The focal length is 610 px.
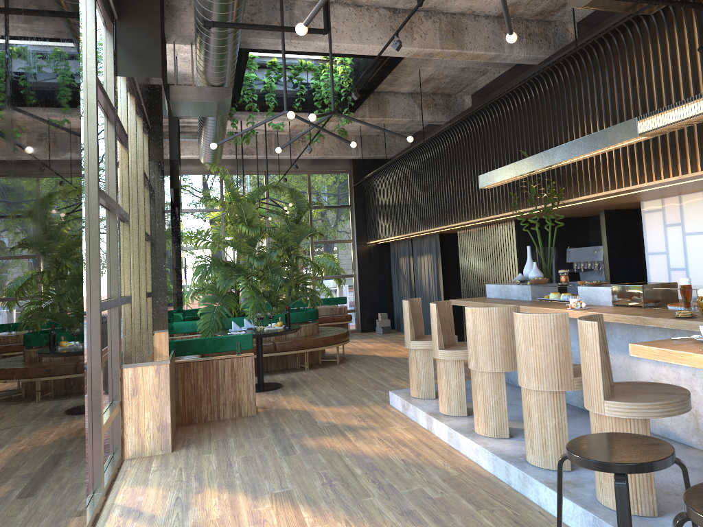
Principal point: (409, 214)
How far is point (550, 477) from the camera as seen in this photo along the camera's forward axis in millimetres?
3673

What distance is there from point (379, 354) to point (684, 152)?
22.0 ft

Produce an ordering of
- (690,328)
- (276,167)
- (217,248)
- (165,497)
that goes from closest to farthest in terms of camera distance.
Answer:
(690,328) < (165,497) < (217,248) < (276,167)

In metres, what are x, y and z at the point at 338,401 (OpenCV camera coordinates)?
(-0.79, 2.09, 6.81)

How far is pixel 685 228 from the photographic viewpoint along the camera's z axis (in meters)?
6.25

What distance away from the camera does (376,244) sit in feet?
46.8

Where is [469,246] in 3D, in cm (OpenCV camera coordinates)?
(99, 51, 1004)

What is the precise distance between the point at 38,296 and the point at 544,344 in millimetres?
3145

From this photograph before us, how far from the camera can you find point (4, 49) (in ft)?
3.30

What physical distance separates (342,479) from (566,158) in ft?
10.5

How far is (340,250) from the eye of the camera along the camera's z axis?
46.6 feet

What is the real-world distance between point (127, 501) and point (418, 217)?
7.34 meters

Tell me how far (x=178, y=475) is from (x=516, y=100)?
5.29 metres

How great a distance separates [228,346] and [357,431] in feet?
5.86

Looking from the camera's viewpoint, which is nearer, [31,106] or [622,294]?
[31,106]

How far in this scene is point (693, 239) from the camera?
20.2 ft

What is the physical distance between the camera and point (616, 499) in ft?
7.20

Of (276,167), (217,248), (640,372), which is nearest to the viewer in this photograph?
(640,372)

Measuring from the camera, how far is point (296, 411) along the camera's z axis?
646 centimetres

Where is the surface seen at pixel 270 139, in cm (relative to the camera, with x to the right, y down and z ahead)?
(-298, -161, 1307)

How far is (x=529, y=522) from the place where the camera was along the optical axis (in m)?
3.40

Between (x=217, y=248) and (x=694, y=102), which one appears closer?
(x=694, y=102)

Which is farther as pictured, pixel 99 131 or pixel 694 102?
pixel 99 131
